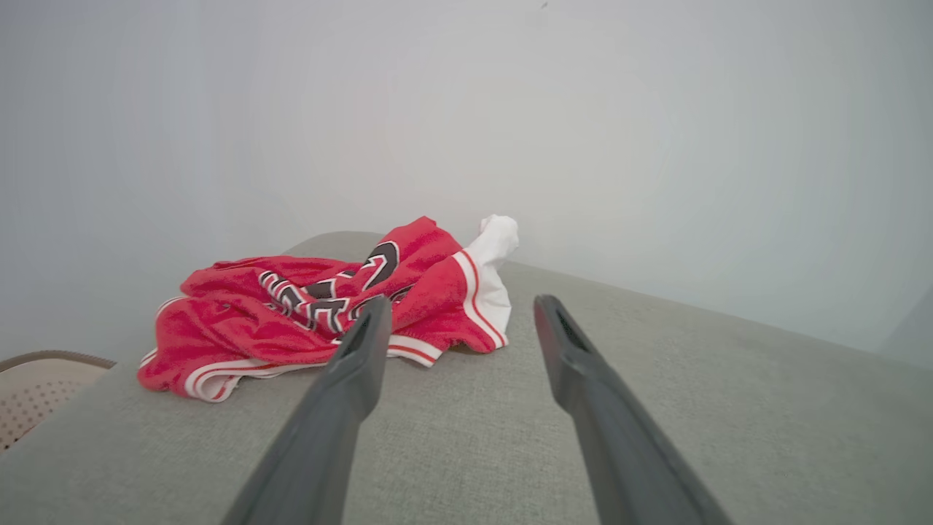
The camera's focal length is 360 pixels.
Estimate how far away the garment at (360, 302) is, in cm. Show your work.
Physical span: about 27.2 cm
Opposite edges: (156, 337), (499, 279)
Apparent span = sqrt((499 - 156)^2 + (337 - 279)^2) = 348 px
Depth = focal length * physical span / apparent span = 360 * 27.2 / 348 = 28.1 cm
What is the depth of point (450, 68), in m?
0.561
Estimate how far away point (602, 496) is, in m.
0.063
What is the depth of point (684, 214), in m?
0.595
